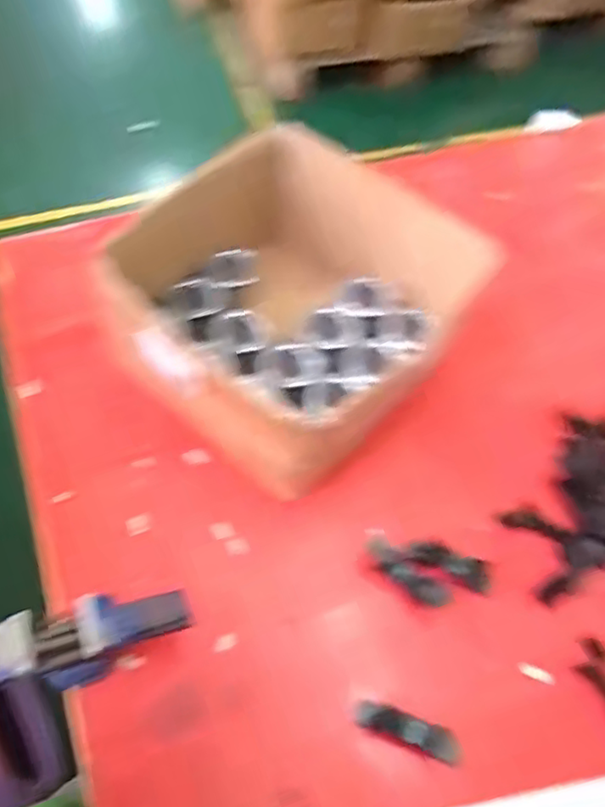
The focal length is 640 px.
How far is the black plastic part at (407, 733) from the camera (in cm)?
62.4
